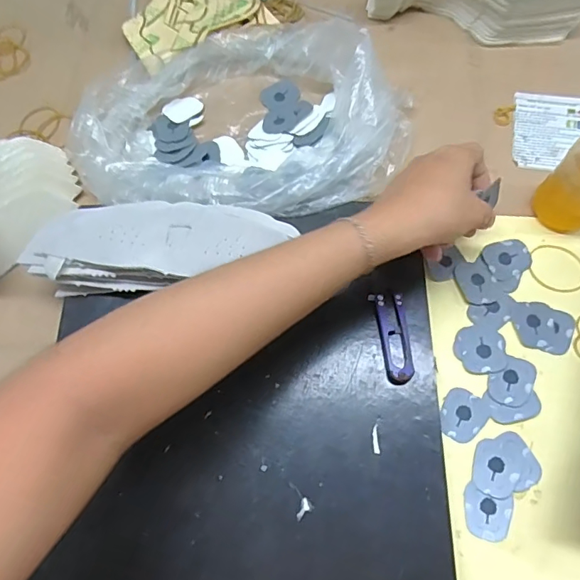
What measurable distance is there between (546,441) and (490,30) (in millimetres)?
404

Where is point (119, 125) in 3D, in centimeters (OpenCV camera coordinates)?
(-16.1, -15.5, 44.9)

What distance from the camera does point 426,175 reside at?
0.322 meters

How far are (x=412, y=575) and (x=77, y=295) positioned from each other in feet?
1.073

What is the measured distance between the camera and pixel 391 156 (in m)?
0.437

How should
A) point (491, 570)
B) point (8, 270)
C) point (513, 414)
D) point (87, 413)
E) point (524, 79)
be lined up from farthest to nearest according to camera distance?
1. point (524, 79)
2. point (8, 270)
3. point (513, 414)
4. point (491, 570)
5. point (87, 413)

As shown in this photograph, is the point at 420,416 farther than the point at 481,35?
No

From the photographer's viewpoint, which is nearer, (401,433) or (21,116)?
(401,433)

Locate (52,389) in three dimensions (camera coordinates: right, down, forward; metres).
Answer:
(-0.110, 0.046, 0.221)

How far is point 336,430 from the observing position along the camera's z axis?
347 mm

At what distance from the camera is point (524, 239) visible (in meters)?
0.414

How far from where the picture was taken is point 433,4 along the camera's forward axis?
1.696 ft

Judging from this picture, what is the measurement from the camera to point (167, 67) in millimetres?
492

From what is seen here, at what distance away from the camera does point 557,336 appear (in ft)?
1.261

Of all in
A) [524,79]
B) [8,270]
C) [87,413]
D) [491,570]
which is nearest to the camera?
[87,413]

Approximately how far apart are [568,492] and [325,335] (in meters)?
0.206

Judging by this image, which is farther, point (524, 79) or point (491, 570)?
point (524, 79)

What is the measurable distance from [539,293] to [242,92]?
346mm

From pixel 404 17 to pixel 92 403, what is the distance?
516 mm

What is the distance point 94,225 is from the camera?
1.233 ft

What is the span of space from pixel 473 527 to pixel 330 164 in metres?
0.300

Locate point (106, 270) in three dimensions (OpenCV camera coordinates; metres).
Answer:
(-0.144, -0.015, 0.375)

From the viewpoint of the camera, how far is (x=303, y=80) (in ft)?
1.597
